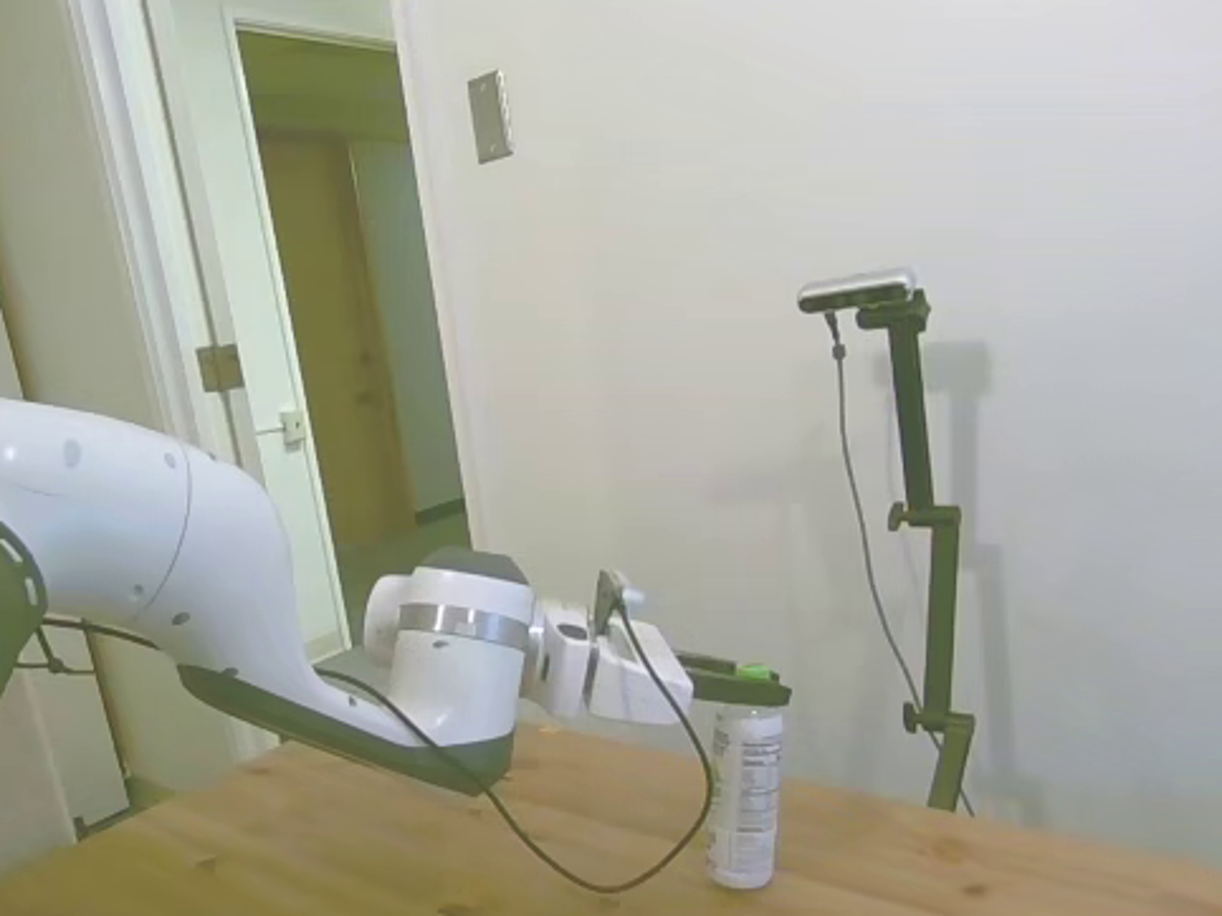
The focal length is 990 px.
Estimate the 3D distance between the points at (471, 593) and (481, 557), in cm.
3.2
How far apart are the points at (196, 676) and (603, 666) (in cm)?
29.8
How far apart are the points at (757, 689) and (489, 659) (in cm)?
25.2
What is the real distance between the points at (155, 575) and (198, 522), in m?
0.036
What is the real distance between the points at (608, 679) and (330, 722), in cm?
21.9
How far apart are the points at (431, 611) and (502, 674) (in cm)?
6.7
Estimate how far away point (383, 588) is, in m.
0.795
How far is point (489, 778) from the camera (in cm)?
69.4
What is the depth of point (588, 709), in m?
0.756
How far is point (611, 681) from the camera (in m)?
0.743
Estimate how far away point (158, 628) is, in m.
0.561
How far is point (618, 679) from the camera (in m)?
0.741
